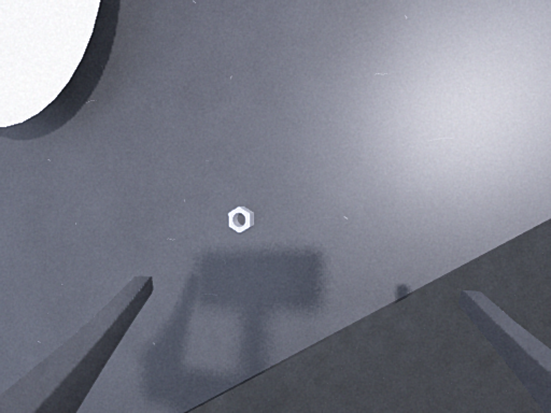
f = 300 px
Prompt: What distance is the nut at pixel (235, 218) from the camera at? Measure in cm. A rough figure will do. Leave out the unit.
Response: 18

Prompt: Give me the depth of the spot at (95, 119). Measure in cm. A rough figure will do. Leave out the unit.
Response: 21

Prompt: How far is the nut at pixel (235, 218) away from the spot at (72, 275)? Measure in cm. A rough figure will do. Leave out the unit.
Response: 14

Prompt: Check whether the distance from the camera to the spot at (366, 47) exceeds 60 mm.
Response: Yes.

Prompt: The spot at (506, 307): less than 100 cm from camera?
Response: Yes.

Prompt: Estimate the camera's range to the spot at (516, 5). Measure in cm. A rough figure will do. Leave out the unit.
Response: 13

